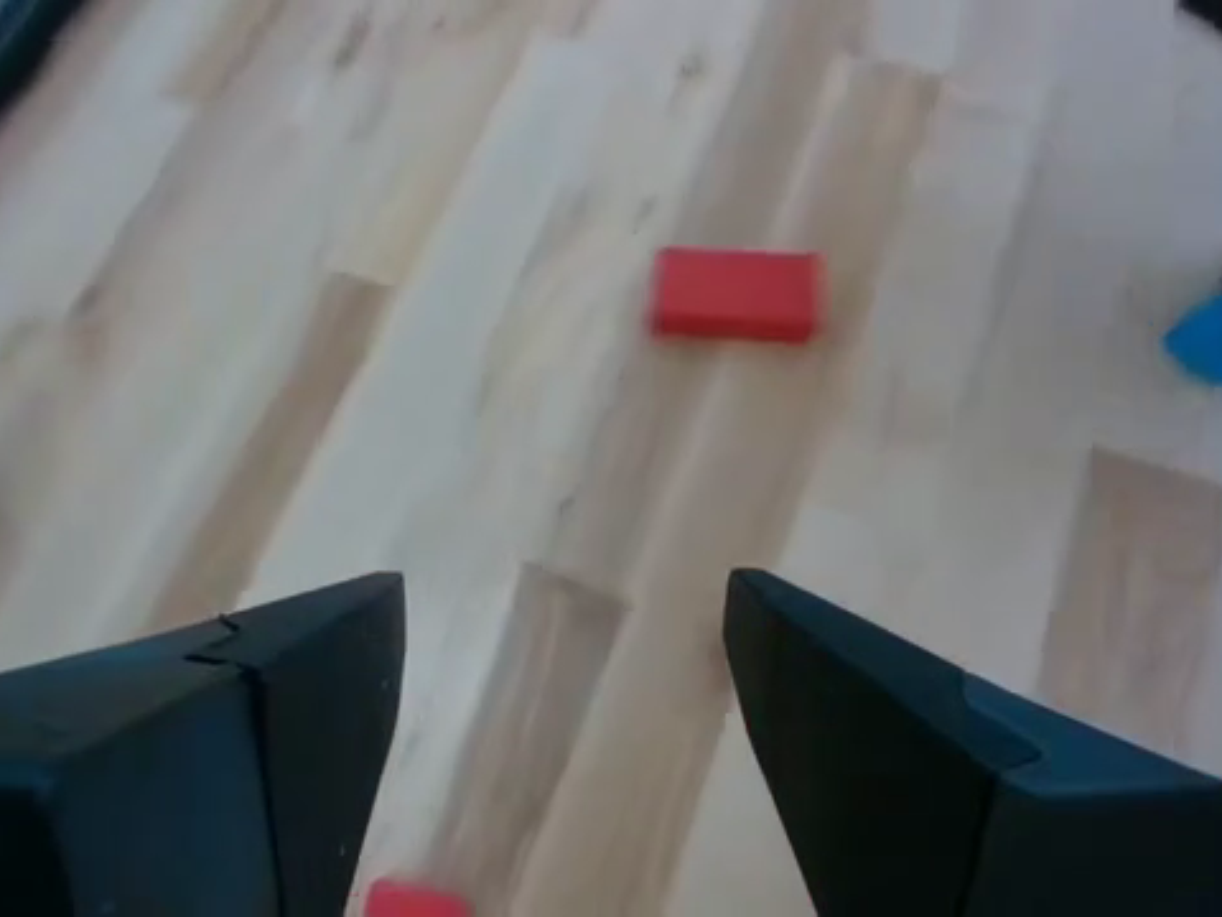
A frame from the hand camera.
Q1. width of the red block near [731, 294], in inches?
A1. Around 1.3 in

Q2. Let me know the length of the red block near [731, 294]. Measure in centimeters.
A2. Around 6.1 cm

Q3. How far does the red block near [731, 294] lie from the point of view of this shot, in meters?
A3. Around 0.312 m

